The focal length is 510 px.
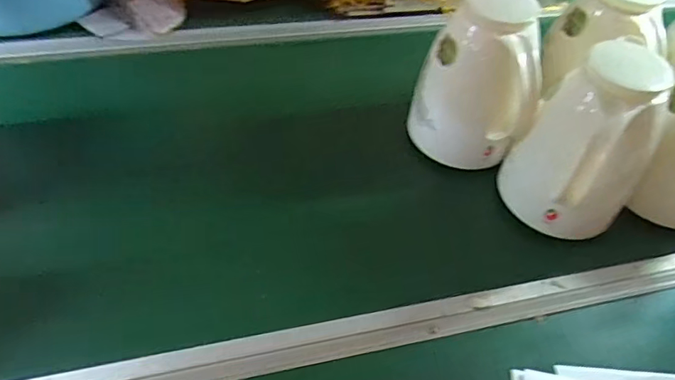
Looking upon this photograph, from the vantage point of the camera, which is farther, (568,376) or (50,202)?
(50,202)

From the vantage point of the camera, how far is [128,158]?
2.520ft

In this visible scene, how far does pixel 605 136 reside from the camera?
0.491 metres

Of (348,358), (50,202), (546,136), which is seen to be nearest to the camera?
(348,358)

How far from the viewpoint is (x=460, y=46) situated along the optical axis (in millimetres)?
592

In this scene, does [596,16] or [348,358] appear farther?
[596,16]

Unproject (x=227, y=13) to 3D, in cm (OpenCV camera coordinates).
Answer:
(-18.4, -29.8, 86.3)

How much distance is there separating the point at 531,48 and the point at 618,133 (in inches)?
5.59

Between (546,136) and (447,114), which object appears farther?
(447,114)

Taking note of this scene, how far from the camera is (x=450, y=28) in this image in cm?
59.8

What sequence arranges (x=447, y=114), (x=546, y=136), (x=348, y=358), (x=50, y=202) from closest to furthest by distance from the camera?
1. (x=348, y=358)
2. (x=546, y=136)
3. (x=447, y=114)
4. (x=50, y=202)

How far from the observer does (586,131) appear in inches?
20.29

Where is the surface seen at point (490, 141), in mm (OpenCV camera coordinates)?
(192, -60, 635)

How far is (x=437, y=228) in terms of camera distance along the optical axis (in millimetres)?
798

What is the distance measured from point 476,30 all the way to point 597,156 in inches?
7.61

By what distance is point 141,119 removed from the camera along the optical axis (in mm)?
767

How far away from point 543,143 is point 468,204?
0.198 meters

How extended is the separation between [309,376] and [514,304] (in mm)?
236

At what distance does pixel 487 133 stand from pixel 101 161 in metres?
0.541

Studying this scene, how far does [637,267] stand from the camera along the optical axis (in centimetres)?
61.3

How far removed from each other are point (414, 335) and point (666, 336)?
1.006ft

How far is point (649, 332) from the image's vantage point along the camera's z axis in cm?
59.0

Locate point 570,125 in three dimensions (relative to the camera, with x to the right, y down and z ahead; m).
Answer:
(0.249, -0.069, 0.539)
